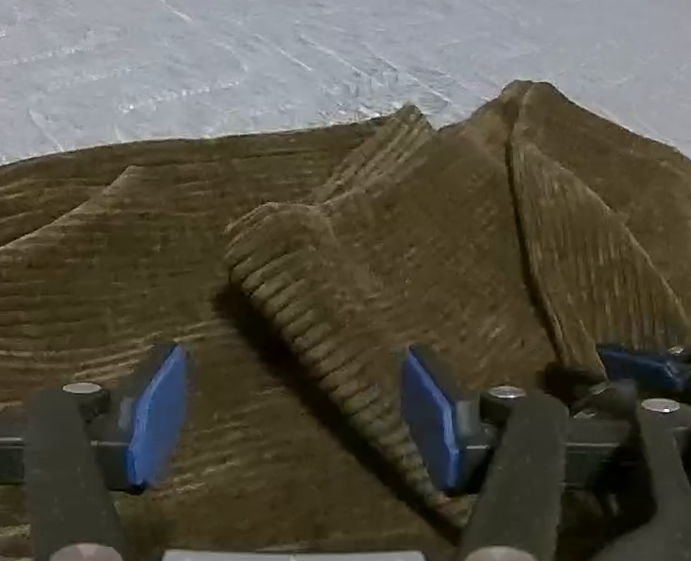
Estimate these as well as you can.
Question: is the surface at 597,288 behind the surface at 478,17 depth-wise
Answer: no

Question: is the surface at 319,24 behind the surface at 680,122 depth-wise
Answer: no

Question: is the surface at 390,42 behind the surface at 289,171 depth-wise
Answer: yes

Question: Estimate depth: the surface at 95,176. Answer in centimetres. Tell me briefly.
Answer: Around 33.4 cm.

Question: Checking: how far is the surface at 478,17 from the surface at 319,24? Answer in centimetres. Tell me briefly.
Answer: Estimated: 17.6 cm.

